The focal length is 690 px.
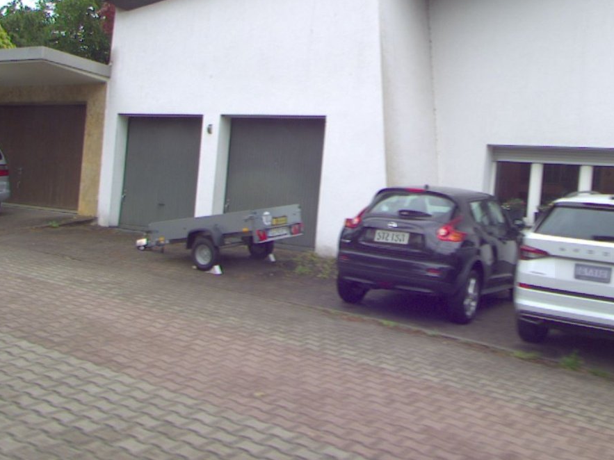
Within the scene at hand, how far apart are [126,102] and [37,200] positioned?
3595 millimetres

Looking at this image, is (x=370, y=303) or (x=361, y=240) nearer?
(x=361, y=240)

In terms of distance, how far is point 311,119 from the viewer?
1210 centimetres

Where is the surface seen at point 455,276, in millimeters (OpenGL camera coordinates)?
(1675, -501, -7575)

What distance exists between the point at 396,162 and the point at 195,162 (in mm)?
4404

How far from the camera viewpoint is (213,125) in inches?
508

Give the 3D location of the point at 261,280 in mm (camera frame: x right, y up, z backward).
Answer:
(-612, -682, -9774)

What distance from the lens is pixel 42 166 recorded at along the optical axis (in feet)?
53.2

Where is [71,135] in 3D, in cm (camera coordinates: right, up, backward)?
(-511, 199, -1570)

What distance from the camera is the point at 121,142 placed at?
14.6 metres

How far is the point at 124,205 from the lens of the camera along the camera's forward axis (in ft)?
48.2

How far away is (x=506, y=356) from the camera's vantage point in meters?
6.69

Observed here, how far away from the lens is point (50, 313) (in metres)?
6.78

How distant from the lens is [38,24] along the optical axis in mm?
32631

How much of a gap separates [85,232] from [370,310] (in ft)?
23.5

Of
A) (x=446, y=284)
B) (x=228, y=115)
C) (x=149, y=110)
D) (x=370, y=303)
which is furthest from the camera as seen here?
(x=149, y=110)

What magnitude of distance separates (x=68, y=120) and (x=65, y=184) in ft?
4.42

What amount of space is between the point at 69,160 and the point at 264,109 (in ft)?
18.3

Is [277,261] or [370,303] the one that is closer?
[370,303]

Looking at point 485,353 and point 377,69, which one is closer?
point 485,353

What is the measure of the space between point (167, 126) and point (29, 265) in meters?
5.18

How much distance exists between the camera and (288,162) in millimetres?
12380

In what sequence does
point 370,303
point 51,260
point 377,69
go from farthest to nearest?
point 377,69 → point 51,260 → point 370,303
